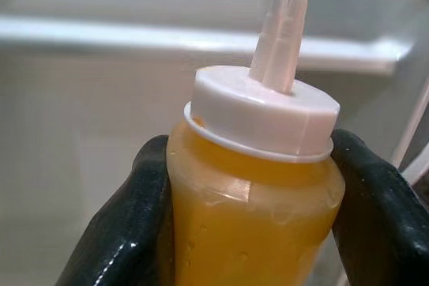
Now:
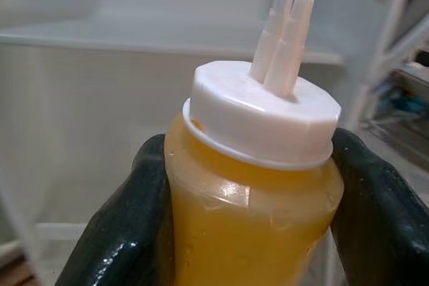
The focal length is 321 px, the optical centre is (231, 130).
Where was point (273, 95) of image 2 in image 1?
moved
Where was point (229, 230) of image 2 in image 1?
moved
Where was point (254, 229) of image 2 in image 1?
moved
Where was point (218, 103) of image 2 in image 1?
moved
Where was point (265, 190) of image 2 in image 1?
moved
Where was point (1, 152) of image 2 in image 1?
out of view
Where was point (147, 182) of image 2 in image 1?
on the gripper
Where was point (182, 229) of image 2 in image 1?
on the gripper
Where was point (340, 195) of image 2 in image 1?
on the gripper
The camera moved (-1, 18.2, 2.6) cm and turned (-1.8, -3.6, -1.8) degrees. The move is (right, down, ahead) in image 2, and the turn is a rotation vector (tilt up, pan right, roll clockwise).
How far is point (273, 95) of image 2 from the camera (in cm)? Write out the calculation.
Match in image 1: it moved, so can't triangulate
Depth ≈ 6.5 cm
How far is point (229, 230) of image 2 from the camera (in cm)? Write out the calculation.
Match in image 1: it moved, so can't triangulate
Depth ≈ 6.4 cm
